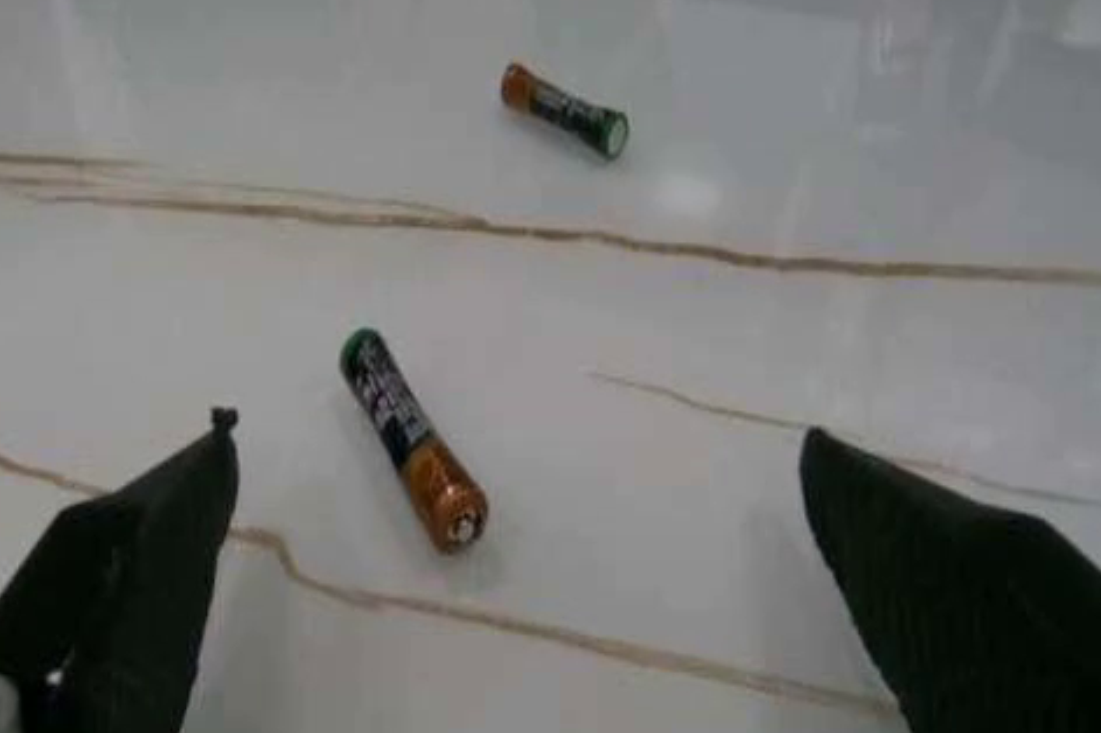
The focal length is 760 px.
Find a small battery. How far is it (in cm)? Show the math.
Position in the image: (451, 505)
Edges: (357, 331), (470, 540)
Apparent size = √((470 − 357)² + (540 − 331)²) = 238 px
Real size ≈ 4.0 cm
Distance = focal length × real size ÷ apparent size = 760 × 4.0 ÷ 238 = 12.8 cm
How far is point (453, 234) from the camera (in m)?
0.184
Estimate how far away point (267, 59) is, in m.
0.262
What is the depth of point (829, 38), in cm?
25.0
